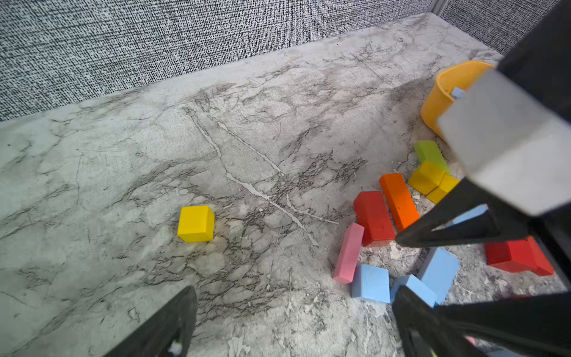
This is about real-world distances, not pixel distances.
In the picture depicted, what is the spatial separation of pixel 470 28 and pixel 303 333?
2.846 ft

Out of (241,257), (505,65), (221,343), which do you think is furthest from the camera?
(241,257)

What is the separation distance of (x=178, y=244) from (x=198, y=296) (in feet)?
0.193

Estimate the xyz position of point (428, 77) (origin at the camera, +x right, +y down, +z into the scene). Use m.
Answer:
(0.293, -0.209, 0.431)

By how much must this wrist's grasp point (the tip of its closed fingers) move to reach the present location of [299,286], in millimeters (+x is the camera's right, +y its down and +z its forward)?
(9, 57, 123)

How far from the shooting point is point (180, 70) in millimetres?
388

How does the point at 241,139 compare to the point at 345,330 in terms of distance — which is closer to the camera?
the point at 345,330

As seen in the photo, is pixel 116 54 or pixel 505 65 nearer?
pixel 505 65

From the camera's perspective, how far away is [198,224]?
0.698 ft

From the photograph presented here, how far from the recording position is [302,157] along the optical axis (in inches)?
11.89

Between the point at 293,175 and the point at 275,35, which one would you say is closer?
the point at 293,175

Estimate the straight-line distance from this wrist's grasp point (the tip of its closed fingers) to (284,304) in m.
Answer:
0.134

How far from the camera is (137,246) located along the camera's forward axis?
0.223m

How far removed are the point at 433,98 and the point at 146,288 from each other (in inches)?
18.02

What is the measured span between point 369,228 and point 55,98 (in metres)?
0.501

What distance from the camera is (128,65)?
348 mm

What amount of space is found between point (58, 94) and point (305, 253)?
1.461ft

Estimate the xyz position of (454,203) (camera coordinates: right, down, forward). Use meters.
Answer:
(0.100, 0.013, 0.123)

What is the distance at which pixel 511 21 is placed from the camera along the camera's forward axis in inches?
20.74

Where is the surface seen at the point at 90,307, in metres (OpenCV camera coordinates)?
(-0.195, 0.114, 0.194)

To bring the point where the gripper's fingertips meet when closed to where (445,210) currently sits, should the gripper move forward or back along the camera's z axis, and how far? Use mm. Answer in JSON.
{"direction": "forward", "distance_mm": 33}

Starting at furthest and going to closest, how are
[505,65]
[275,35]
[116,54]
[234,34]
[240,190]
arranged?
1. [275,35]
2. [234,34]
3. [116,54]
4. [240,190]
5. [505,65]

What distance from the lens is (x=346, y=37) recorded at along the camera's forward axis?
48.2cm

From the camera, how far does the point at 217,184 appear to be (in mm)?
268

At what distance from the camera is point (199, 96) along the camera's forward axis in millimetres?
344

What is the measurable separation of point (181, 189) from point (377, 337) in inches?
10.77

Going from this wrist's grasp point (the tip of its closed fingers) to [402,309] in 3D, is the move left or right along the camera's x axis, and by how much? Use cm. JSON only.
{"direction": "right", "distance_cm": 4.3}
